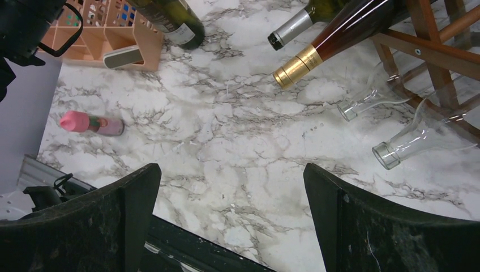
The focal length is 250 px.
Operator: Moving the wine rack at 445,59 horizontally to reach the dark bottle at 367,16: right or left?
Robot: left
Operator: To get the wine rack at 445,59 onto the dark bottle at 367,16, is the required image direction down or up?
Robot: up
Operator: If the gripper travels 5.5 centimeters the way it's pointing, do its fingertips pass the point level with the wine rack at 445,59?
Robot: no
